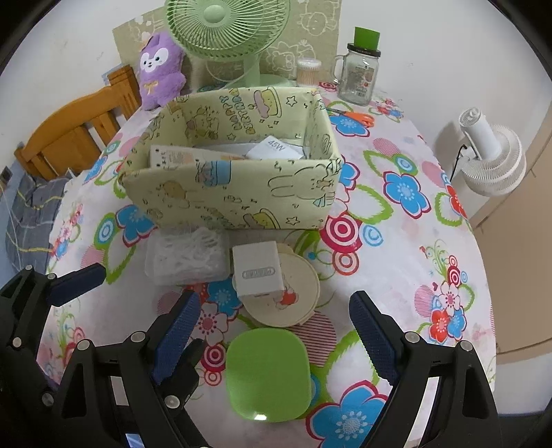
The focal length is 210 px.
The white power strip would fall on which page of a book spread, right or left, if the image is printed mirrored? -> right
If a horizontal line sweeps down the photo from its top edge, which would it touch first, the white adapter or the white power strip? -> the white power strip
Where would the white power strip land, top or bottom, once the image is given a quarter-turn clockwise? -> top
